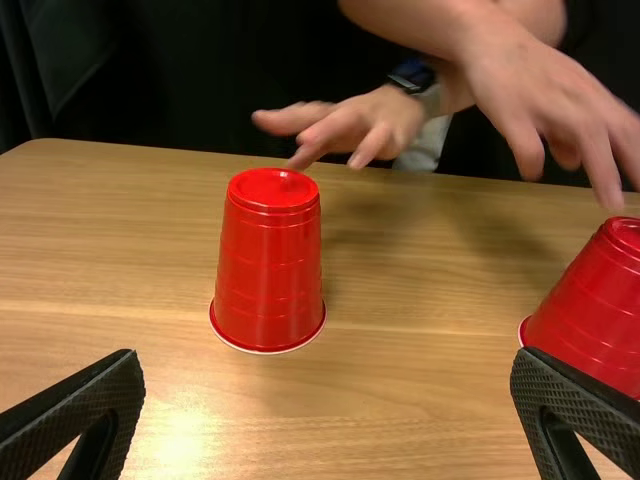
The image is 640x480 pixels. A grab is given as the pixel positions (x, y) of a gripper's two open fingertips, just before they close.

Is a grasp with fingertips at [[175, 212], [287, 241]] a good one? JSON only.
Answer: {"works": false, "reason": "finger_hits_object"}

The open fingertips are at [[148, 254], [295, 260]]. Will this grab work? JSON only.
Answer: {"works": false, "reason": "slips"}

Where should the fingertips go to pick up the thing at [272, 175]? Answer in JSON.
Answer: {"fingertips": [[206, 229], [336, 235]]}

